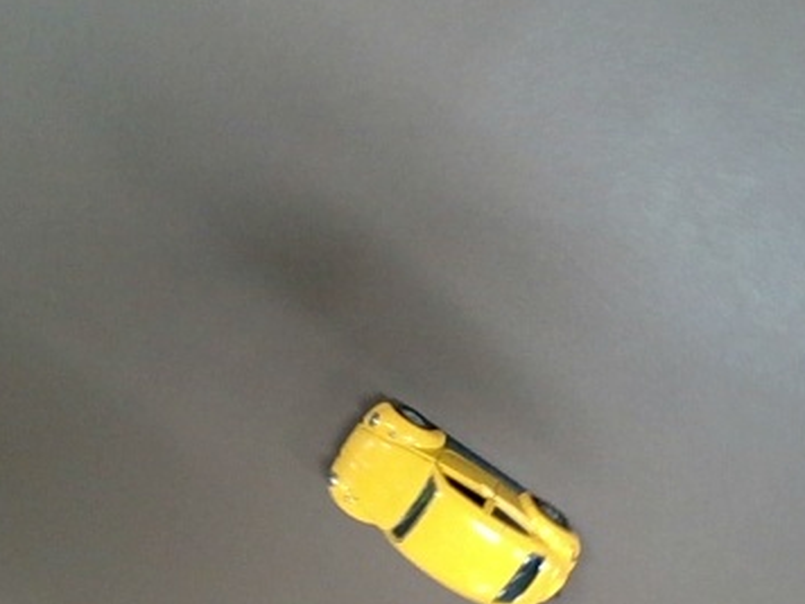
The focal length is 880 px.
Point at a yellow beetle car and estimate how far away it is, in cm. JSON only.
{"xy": [466, 523], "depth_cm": 32.9}
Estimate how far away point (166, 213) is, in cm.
35.1
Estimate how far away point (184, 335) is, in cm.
36.2
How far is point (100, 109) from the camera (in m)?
0.34
